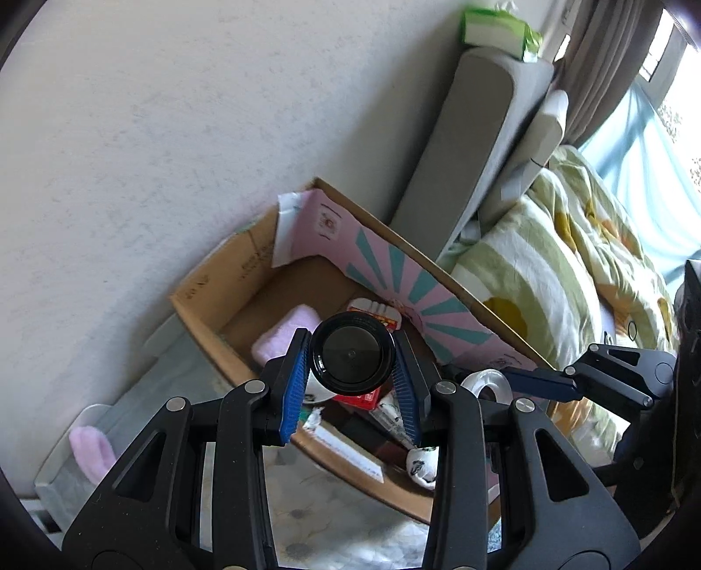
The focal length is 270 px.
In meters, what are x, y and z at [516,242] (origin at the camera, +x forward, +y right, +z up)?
(0.445, 0.326, 0.080)

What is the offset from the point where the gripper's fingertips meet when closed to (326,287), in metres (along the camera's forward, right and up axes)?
(0.172, -0.026, 0.030)

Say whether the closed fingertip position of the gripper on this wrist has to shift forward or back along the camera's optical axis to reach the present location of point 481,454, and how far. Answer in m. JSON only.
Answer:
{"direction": "back", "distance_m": 0.081}

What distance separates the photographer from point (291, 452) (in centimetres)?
22.3

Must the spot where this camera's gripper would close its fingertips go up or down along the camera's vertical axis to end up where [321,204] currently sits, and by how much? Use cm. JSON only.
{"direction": "up", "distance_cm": 11.0}

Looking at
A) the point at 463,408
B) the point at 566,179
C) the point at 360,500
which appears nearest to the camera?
the point at 463,408

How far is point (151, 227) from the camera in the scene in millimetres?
160

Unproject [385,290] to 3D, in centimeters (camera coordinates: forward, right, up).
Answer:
(27.4, 3.7, -0.7)

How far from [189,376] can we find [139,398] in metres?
0.076

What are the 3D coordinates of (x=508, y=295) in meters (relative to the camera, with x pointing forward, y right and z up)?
(0.426, 0.289, -0.022)

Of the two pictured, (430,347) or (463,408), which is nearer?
(463,408)

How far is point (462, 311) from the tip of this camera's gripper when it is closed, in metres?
0.125

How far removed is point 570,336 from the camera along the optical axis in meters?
0.358

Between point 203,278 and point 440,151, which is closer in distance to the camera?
point 203,278

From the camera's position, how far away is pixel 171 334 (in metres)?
0.241

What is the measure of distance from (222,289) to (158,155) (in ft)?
0.462

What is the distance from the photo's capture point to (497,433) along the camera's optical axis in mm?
63

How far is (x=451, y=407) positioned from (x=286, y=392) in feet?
0.170

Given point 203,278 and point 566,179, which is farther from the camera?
point 566,179

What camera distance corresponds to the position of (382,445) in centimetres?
21.9

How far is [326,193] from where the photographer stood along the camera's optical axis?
0.236 m

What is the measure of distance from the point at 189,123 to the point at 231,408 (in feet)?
0.577

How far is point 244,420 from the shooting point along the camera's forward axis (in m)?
0.063

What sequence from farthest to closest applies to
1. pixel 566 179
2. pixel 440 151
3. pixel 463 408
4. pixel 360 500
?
pixel 566 179
pixel 440 151
pixel 360 500
pixel 463 408

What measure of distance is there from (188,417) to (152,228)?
163 mm

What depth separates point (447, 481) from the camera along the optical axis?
0.151 feet

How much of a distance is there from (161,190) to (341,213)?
0.518 feet
